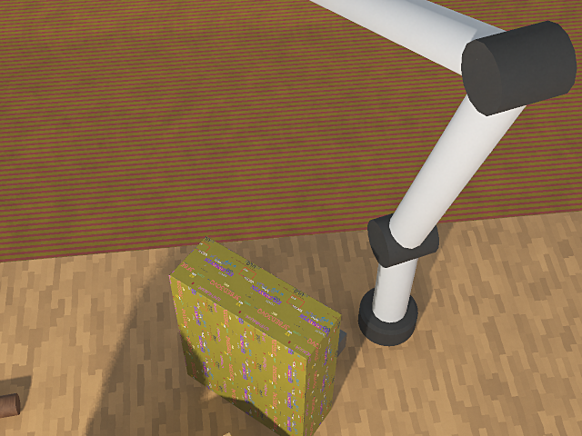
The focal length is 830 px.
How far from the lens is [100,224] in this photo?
220.0cm

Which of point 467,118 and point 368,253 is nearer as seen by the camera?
point 467,118

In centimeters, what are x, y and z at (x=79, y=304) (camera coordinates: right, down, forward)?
(-26.7, 11.0, 104.4)

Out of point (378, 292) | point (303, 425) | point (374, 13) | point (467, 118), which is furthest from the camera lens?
point (378, 292)

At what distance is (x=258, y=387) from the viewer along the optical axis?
2.878ft

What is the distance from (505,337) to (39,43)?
6.815 ft

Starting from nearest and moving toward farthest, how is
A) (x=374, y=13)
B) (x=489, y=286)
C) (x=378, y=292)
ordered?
(x=374, y=13), (x=378, y=292), (x=489, y=286)

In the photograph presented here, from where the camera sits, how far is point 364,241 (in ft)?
3.640

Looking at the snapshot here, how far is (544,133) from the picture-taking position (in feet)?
7.952

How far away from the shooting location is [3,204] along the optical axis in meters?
2.239

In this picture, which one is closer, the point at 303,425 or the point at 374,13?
the point at 374,13

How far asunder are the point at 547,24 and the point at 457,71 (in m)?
0.076

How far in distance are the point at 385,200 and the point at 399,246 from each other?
1409 millimetres

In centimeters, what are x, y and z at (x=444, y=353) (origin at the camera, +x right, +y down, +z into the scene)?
(18.6, 16.5, 100.5)

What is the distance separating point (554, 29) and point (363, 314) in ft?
1.660

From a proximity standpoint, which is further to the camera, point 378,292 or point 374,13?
point 378,292

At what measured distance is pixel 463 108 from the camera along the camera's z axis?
633 millimetres

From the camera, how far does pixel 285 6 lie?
9.115 feet

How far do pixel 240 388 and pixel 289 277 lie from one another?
203 mm

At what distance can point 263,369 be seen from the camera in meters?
0.837

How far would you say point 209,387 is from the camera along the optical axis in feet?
3.176

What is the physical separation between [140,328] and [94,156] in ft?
4.638

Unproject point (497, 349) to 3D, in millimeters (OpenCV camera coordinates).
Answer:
(252, 160, 1009)
